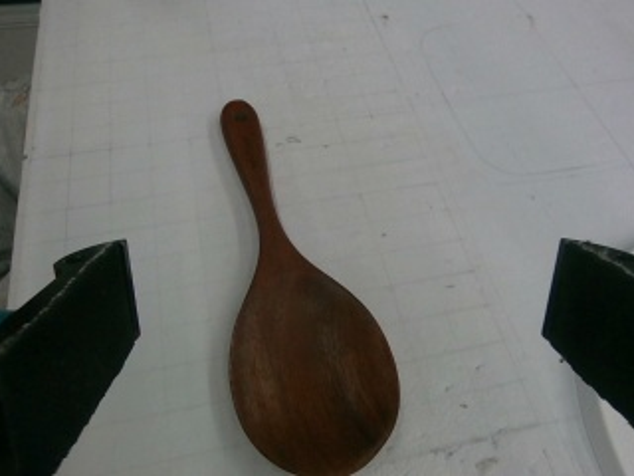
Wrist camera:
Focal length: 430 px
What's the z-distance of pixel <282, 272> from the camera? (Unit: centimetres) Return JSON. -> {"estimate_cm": 20.8}
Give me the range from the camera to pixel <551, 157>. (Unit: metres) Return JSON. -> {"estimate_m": 0.280}
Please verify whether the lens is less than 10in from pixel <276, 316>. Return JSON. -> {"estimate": true}
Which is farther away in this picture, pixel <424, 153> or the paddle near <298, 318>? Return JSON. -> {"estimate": "pixel <424, 153>"}
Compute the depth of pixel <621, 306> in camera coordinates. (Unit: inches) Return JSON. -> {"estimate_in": 2.9}
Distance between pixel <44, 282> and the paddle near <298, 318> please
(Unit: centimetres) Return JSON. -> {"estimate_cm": 13.4}
